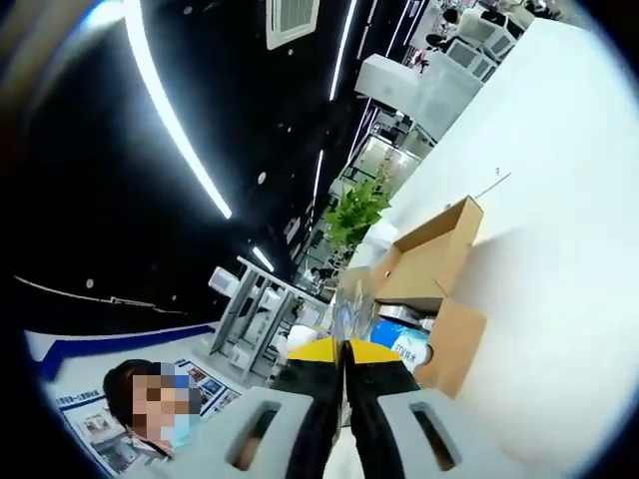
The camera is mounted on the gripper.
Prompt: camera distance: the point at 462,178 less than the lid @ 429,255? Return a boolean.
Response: False

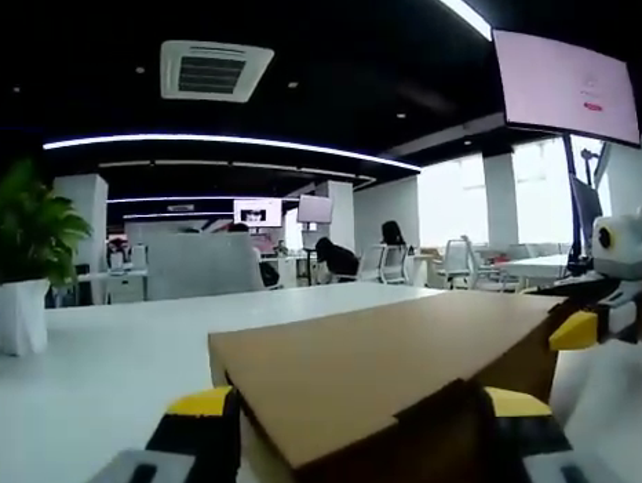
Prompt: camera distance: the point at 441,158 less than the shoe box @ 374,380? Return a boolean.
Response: False

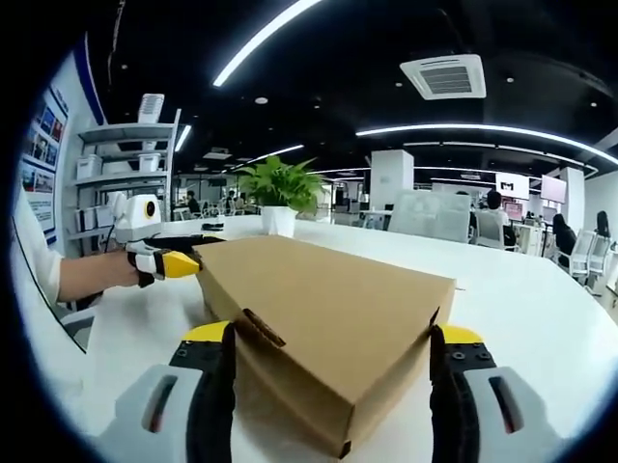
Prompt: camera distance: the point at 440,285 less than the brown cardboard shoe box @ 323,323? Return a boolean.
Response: False

